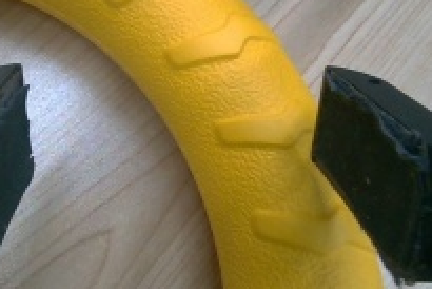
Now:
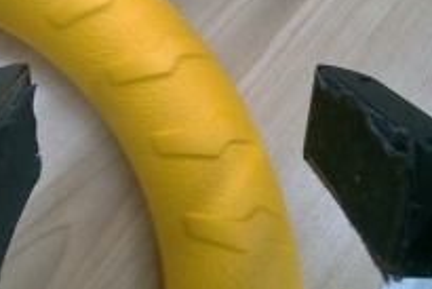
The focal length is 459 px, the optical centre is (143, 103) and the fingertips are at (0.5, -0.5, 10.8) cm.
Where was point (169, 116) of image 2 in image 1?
[236, 101]
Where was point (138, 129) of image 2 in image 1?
[199, 117]
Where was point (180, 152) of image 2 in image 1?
[248, 141]
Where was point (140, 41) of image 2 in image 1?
[204, 20]
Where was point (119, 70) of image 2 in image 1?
[180, 51]
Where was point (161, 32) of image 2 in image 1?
[225, 12]
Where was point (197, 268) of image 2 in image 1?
[267, 275]
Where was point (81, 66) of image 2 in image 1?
[136, 48]
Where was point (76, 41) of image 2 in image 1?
[133, 20]
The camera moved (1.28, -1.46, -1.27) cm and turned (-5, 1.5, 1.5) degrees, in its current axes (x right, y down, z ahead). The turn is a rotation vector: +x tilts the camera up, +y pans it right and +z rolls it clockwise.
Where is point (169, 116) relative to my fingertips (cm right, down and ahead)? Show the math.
In image 1: (236, 101)
Lens distortion: small
With the camera's turn undone = (236, 101) rotated by (5, -1.5, -1.5) degrees = (223, 59)
Shift in y = 59 - 116 = -57 px
Pixels from centre = 59 - 103 = -44 px
Depth = (focal length * move down - pixels from centre * move ahead) / shift = (459 * (-1.46) - (-44) * (-1.27)) / (-57) = (-670.14 - 55.88) / (-57) = -726.02 / (-57) = 12.7 cm
Right of the camera = (x - centre x) * depth / focal length = (169 - 143) * 12.7 / 459 = 0.7 cm
Down from the camera = (y - centre y) * depth / focal length = (116 - 103) * 12.7 / 459 = 0.4 cm
From the fingertips = (right, down, depth) - fingertips = (0.7, 0.4, 12.7) - (0.5, -0.5, 10.8) = (0.2, 0.9, 1.9) cm
Would closing now pinch that exact spot? no
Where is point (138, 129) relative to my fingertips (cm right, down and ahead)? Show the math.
In image 1: (199, 117)
Lens distortion: small
With the camera's turn undone = (199, 117) rotated by (5, -1.5, -1.5) degrees = (187, 76)
Shift in y = 76 - 129 = -53 px
Pixels from centre = 76 - 103 = -27 px
Depth = (focal length * move down - pixels from centre * move ahead) / shift = (459 * (-1.46) - (-27) * (-1.27)) / (-53) = (-670.14 - 34.29) / (-53) = -704.43 / (-53) = 13.3 cm
Right of the camera = (x - centre x) * depth / focal length = (138 - 143) * 13.3 / 459 = -0.1 cm
Down from the camera = (y - centre y) * depth / focal length = (129 - 103) * 13.3 / 459 = 0.8 cm
From the fingertips = (right, down, depth) - fingertips = (-0.1, 0.8, 13.3) - (0.5, -0.5, 10.8) = (-0.6, 1.3, 2.5) cm
Would closing now pinch that exact spot? no
